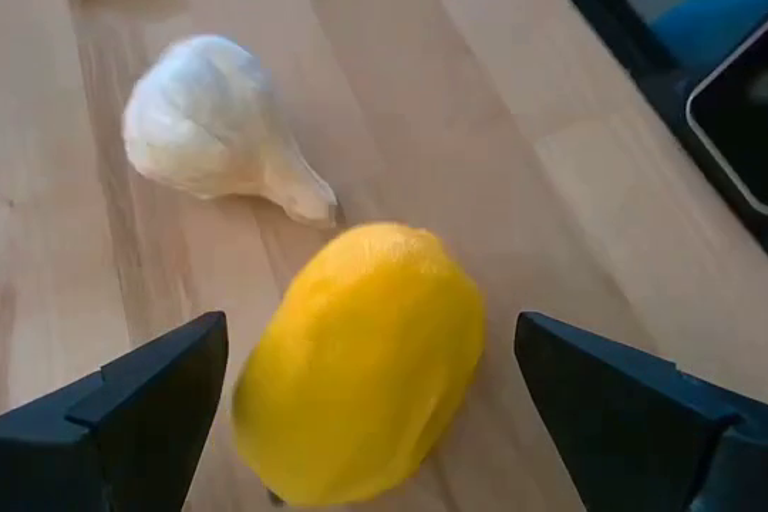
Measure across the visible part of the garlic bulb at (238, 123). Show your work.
Real span: about 3.9 cm
Edges: (222, 194), (255, 57)
Apparent span = sqrt((255 - 222)^2 + (194 - 57)^2) = 141 px
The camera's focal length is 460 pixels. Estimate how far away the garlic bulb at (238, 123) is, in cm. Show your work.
Depth = focal length * real span / apparent span = 460 * 3.9 / 141 = 12.7 cm
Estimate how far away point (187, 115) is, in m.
0.12
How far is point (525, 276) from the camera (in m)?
0.14
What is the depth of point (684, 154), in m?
0.15
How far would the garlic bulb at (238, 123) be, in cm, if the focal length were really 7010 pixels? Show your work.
Depth = focal length * real span / apparent span = 7010 * 3.9 / 141 = 193.9 cm
